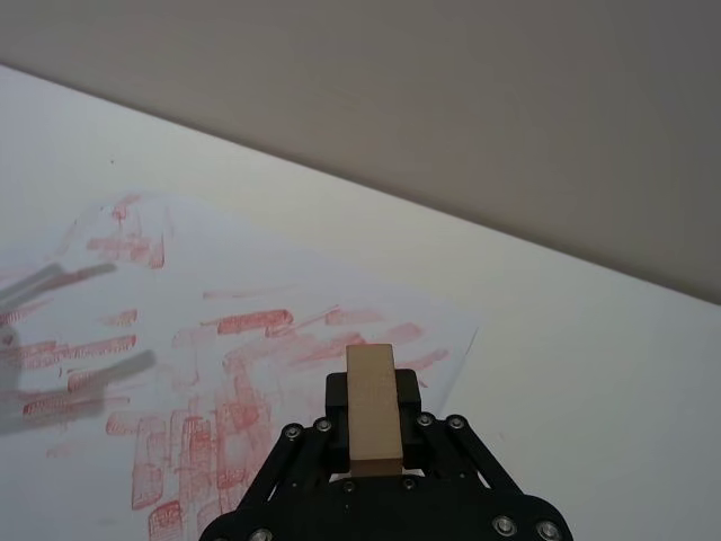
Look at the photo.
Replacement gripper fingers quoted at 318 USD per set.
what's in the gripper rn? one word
block
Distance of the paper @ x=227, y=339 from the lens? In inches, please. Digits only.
9.6
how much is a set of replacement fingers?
A set costs 318 USD.
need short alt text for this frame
Gripper over red-marked paper
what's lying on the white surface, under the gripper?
a sheet of paper
